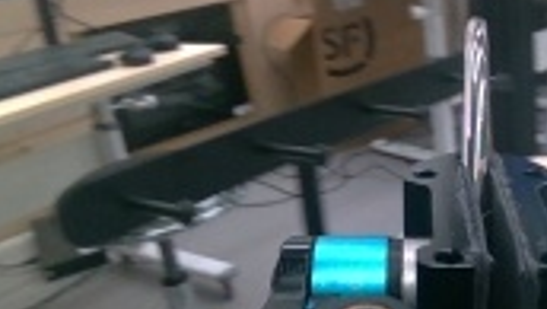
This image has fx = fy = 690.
Along the camera's viewing axis, the surface at 300,154 is 0.3 meters out.
The z-distance from the camera to the surface at 313,39 is 2.6 meters.
The distance from the camera to the surface at 179,65 is 1.6 meters.
The surface at 392,288 and the surface at 154,189 differ in depth, and the closer of them is the surface at 392,288.
